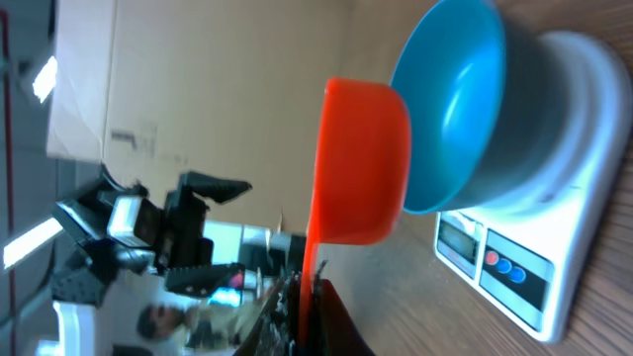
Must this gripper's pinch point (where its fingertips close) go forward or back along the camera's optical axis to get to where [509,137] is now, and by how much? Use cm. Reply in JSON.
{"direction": "forward", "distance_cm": 8.6}

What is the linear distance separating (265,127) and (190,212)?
0.670 m

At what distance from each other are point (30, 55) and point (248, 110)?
269.1 centimetres

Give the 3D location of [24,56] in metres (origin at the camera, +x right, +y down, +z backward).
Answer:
(-2.307, -0.953, -2.537)

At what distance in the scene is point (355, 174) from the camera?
9.3cm

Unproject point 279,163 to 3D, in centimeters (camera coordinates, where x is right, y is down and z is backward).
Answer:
(-11.3, -4.2, -106.1)

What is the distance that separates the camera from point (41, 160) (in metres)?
2.755

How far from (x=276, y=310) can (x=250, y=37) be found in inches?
38.95

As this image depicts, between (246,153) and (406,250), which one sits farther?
(246,153)

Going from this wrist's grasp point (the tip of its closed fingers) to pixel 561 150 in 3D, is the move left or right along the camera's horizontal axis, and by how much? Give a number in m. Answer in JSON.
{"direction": "right", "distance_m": 0.157}

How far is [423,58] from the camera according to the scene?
30.2 centimetres

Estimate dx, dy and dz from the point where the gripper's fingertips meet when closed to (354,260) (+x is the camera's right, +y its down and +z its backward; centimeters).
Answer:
(8.3, 13.5, -55.4)

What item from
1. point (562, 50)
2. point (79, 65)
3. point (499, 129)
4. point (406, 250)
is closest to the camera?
point (499, 129)

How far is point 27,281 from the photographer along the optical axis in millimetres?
2715

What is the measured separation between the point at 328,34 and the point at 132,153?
0.703m

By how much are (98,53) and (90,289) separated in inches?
29.80

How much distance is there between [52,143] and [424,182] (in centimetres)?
107.2

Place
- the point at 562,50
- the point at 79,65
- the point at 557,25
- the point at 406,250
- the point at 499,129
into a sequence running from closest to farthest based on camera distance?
1. the point at 499,129
2. the point at 562,50
3. the point at 557,25
4. the point at 406,250
5. the point at 79,65

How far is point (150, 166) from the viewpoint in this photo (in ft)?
3.275

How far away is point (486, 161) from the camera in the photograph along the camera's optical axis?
0.608 feet

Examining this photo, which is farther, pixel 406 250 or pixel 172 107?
pixel 172 107

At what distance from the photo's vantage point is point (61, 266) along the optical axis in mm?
392

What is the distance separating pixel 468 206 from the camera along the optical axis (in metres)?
0.236

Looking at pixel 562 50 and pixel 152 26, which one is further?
pixel 152 26

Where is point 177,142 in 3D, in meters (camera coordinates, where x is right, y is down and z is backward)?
(-0.423, -0.104, -0.994)

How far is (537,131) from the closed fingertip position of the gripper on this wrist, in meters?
0.174

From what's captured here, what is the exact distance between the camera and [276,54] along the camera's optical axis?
3.167 ft
